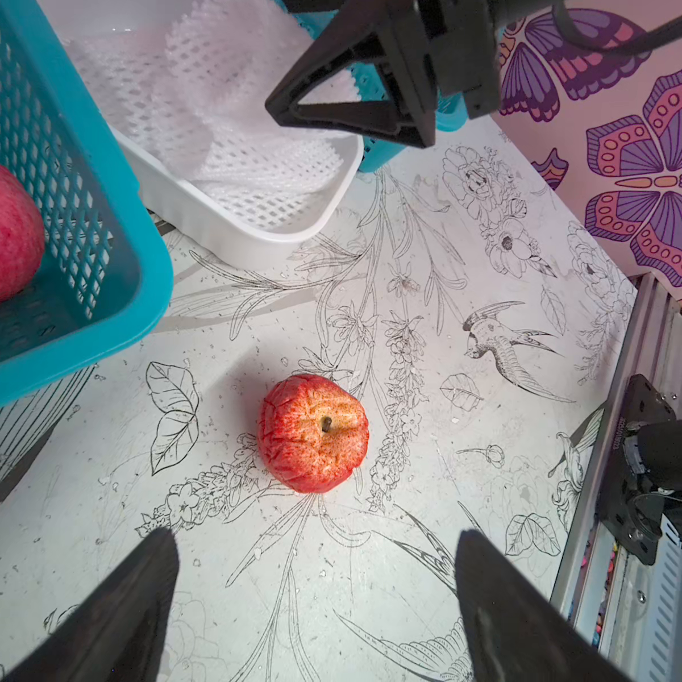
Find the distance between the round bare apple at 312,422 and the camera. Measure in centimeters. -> 21.8
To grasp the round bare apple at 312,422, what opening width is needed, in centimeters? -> 6.4
